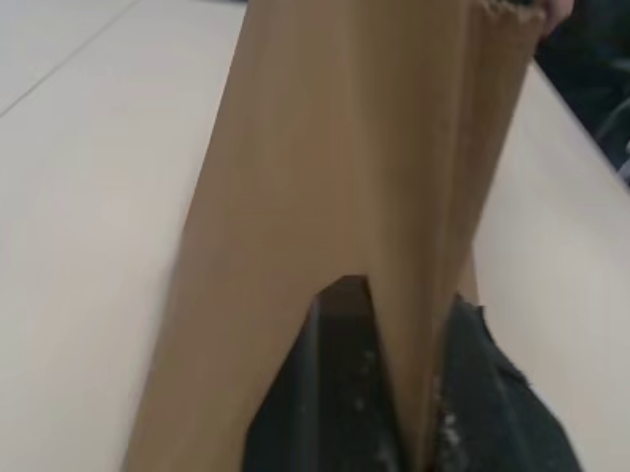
Q1. Depth estimate for the spot at pixel 100,464, please.
A1. About 0.199 m

Q2. Find the depth of the spot at pixel 481,322.
A2. About 0.072 m

Q3. How far does the spot at pixel 415,453 sit from the spot at pixel 100,464?
A3. About 0.165 m

Q4. How far does the spot at pixel 383,282 lie from the point of view of this shot?
A4. About 0.072 m

Q5. Depth estimate for the spot at pixel 415,453, please.
A5. About 0.062 m

